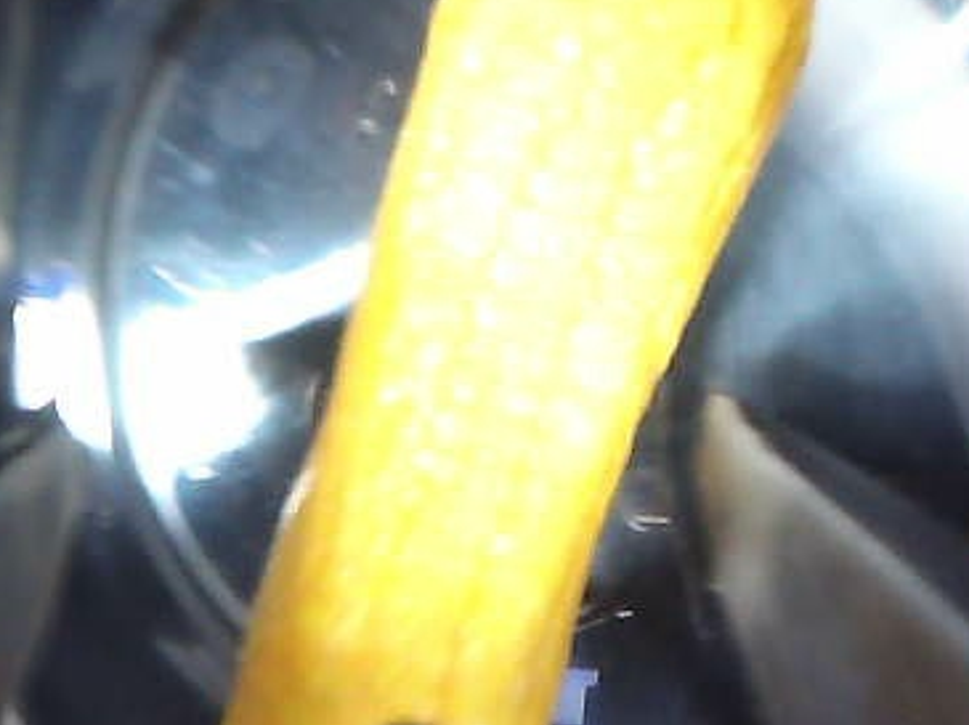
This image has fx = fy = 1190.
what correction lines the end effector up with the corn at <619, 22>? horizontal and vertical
2.0 cm to the right and 4.8 cm up.
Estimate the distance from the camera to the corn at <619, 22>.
About 10.6 cm from the camera.
